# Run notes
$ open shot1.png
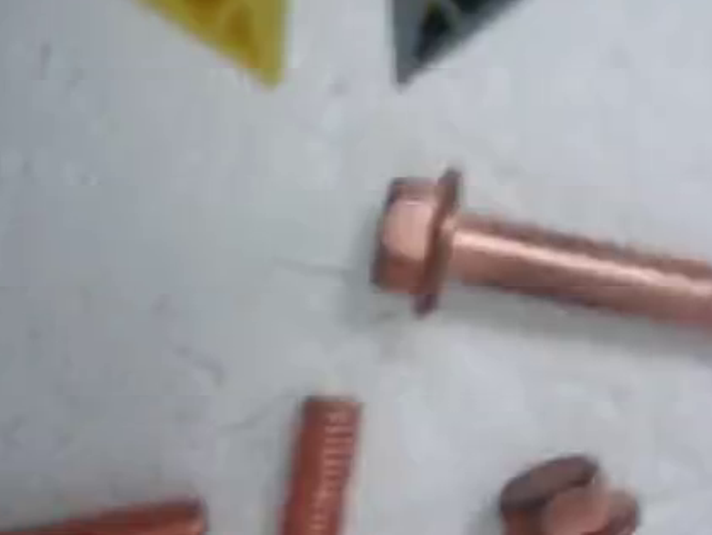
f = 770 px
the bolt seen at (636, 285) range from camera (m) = 0.207
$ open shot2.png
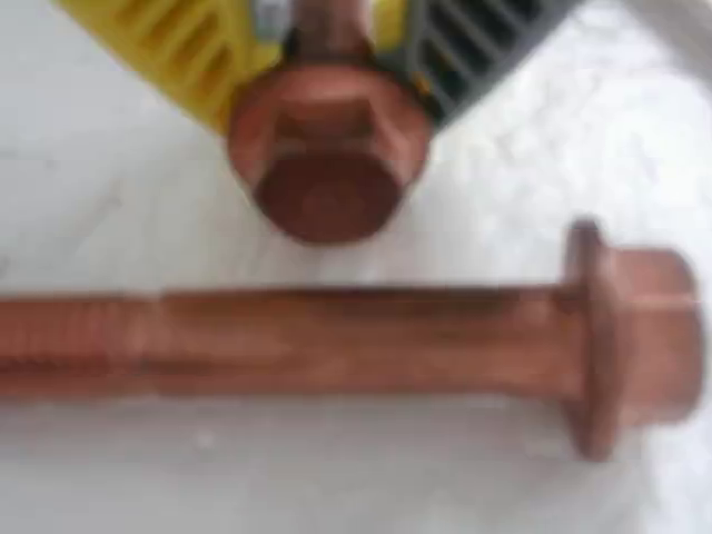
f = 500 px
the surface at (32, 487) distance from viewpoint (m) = 0.139
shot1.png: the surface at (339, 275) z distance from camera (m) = 0.224
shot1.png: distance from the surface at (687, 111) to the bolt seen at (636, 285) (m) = 0.056
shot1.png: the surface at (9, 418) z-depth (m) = 0.225
